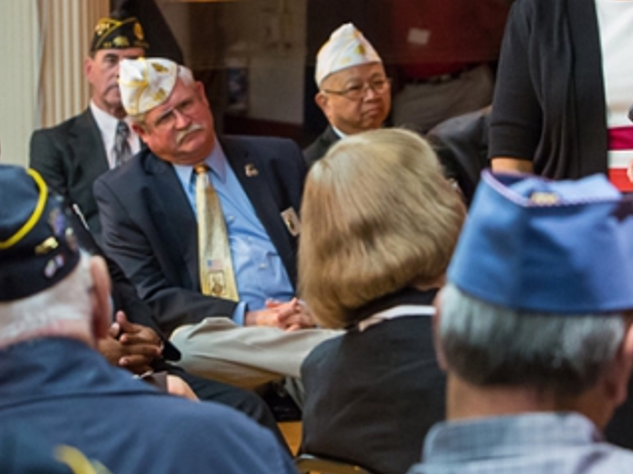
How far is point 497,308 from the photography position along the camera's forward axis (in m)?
1.51

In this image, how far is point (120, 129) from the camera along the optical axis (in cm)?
567

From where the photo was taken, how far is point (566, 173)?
353 centimetres

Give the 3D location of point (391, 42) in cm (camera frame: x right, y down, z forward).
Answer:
(31, -80, 756)

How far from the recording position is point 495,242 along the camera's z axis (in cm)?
151

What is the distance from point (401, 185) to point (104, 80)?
3515 millimetres

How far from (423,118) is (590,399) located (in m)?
6.72

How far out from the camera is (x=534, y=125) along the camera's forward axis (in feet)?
11.9

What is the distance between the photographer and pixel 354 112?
16.7ft

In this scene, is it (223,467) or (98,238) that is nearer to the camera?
(223,467)

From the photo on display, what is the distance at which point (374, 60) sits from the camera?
508cm

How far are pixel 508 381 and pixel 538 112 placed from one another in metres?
2.15

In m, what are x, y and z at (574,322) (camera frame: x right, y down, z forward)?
(0.21, 0.07, 1.51)

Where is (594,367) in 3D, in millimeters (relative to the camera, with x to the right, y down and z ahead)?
(226, 107, 1516)

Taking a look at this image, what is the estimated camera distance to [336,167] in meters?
2.52

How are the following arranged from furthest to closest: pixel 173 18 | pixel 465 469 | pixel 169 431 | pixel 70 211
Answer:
pixel 173 18
pixel 70 211
pixel 169 431
pixel 465 469

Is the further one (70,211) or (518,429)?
(70,211)

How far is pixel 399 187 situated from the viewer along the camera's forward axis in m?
2.47

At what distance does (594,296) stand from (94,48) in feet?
15.3

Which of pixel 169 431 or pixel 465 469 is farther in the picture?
pixel 169 431

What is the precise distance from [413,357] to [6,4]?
437 cm

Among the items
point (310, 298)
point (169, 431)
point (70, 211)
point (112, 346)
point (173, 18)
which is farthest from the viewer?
point (173, 18)

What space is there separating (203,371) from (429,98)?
14.5 feet
